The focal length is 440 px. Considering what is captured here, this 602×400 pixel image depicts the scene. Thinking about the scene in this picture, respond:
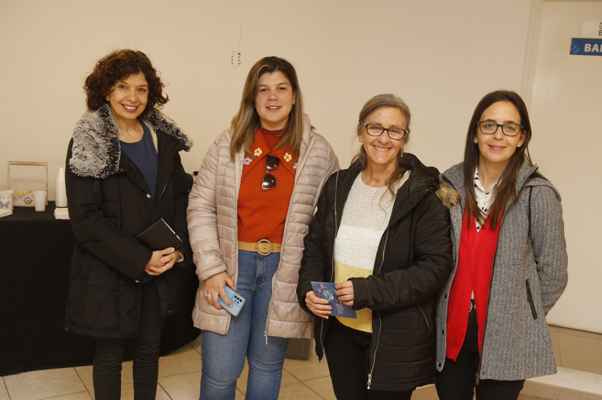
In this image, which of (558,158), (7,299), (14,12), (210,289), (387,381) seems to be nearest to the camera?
(387,381)

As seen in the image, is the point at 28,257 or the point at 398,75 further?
the point at 398,75

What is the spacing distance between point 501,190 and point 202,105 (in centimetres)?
253

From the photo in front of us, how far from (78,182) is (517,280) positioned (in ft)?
5.21

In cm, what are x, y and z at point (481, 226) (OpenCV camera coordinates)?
(61, 9, 147)

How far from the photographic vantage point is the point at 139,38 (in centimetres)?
321

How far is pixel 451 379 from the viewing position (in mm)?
1504

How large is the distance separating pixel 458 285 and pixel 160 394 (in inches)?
71.5

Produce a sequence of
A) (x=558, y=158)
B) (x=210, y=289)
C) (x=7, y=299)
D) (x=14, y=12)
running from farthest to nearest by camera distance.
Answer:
(x=558, y=158)
(x=14, y=12)
(x=7, y=299)
(x=210, y=289)

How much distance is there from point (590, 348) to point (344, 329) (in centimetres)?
277

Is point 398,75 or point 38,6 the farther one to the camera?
point 398,75

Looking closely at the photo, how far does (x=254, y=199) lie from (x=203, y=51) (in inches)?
83.1

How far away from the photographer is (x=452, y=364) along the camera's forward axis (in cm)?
150

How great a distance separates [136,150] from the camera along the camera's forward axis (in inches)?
72.1

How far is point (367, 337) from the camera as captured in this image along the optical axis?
1.51 metres

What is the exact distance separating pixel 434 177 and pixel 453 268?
0.31 metres

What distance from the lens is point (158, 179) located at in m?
1.81

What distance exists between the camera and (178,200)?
1970mm

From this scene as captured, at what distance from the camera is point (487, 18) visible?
3.51 meters

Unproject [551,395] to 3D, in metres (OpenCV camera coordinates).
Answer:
(1.50, 1.17, 2.63)

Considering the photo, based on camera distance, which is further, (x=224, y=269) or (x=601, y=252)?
(x=601, y=252)

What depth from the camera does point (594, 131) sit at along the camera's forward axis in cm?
345

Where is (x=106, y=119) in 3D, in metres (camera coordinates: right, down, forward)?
(-0.77, -0.32, 1.75)
